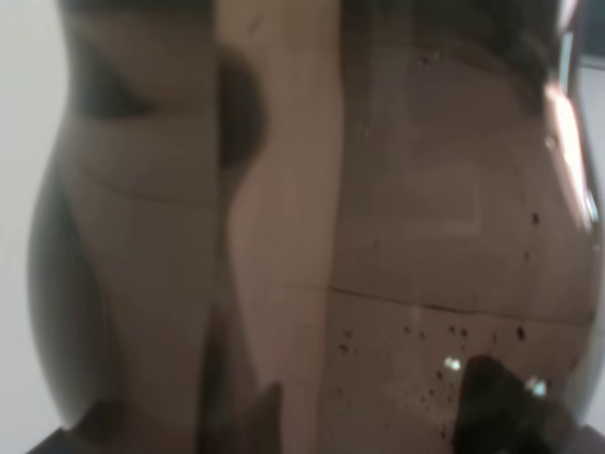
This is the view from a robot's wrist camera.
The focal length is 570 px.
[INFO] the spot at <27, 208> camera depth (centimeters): 21.0
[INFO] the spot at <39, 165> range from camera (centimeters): 21.1
